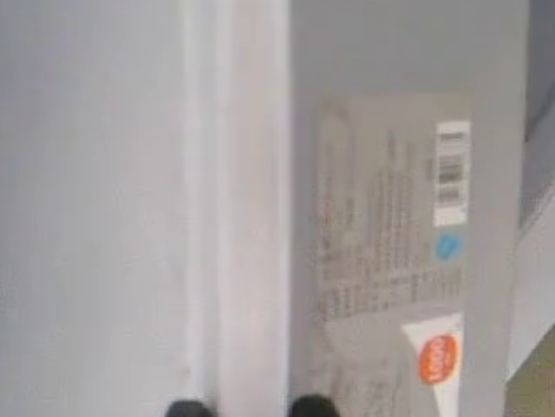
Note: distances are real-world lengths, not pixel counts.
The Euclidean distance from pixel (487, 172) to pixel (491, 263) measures 1.7 cm.
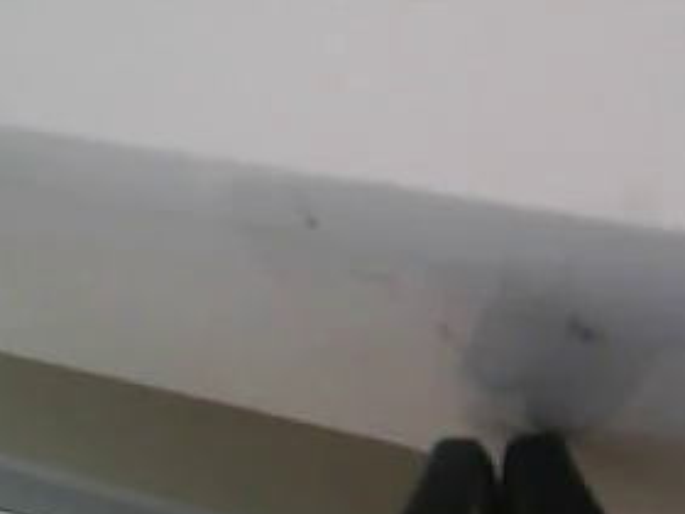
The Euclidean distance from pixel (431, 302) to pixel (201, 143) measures 2.5 cm.
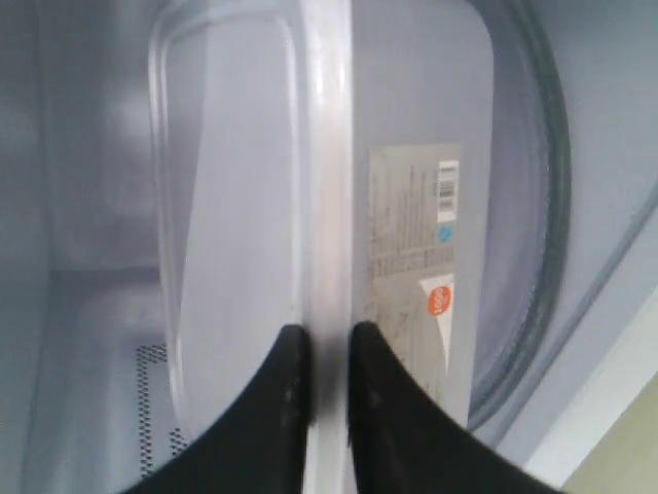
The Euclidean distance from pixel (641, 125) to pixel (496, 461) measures 10.8 cm.
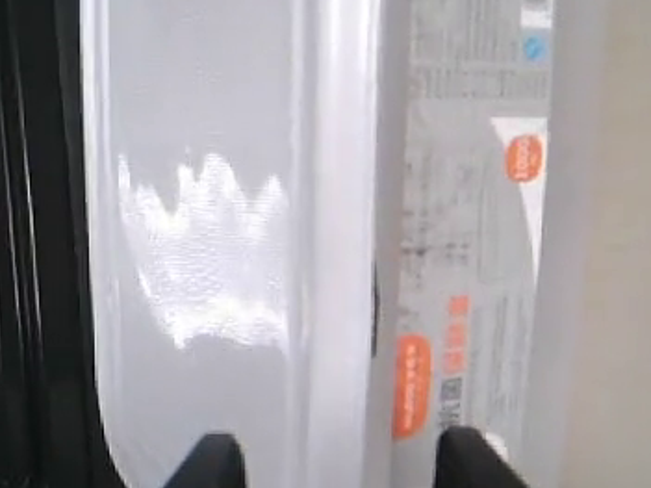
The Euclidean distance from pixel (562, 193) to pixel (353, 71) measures 7.1 cm.
